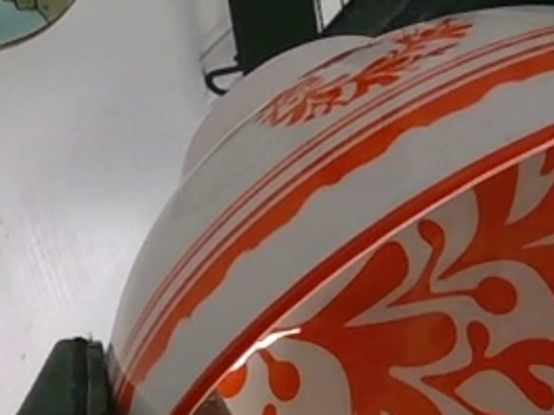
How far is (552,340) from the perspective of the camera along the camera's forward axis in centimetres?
18.0

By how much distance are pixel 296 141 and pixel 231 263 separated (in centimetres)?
1.9

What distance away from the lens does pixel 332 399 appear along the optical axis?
18.3 centimetres

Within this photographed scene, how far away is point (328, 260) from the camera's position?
0.100 metres

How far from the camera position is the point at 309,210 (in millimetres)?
105

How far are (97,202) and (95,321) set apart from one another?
0.205 ft

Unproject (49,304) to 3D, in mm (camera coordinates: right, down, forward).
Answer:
(-111, 47, 430)

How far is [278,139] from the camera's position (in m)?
0.118

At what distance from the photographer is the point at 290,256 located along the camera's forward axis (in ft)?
0.335

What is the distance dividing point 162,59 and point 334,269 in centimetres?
40.7

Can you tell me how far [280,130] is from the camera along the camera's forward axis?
4.69 inches

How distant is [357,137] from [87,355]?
0.167 feet

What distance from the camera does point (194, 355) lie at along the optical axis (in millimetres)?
102

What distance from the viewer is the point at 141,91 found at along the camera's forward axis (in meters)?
0.478

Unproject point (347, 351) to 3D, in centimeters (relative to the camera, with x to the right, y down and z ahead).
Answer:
(1.3, 2.9, 18.6)

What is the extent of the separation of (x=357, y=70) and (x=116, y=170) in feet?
1.169

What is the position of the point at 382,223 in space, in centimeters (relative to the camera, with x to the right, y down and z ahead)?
(1.1, 0.2, 10.1)

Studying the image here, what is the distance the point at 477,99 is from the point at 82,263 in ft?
1.197
